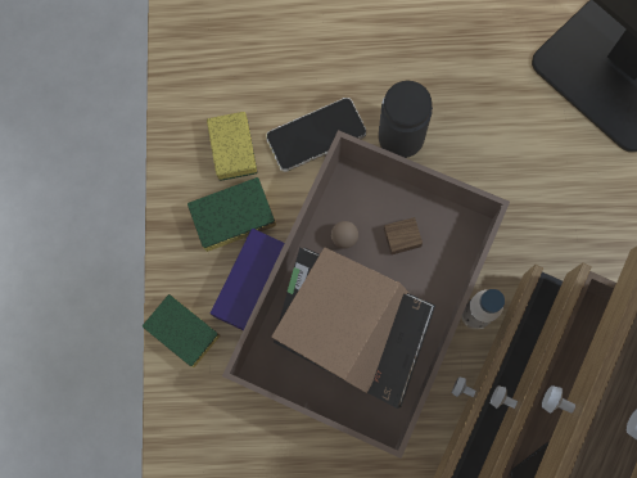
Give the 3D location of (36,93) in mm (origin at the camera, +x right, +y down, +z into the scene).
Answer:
(-746, -383, 1980)

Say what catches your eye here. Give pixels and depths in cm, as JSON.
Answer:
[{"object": "bottle", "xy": [483, 309], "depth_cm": 93.5}, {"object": "block", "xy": [247, 279], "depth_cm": 104.0}, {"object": "box", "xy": [342, 318], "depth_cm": 90.4}]

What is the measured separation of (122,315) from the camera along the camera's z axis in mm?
1820

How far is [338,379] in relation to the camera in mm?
1033

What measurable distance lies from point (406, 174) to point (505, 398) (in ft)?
1.174

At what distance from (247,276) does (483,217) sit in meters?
0.358

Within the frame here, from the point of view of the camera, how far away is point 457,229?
42.61 inches

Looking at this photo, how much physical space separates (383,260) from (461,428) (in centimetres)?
27.0

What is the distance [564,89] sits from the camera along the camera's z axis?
112.4 centimetres

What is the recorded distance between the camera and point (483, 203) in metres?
1.044

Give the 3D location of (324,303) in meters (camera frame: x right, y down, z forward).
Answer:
(0.007, 0.082, 0.923)

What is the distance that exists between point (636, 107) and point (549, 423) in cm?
50.8

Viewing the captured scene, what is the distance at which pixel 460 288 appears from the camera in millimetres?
1060

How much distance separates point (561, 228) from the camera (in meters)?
1.080

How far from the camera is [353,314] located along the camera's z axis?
2.953ft
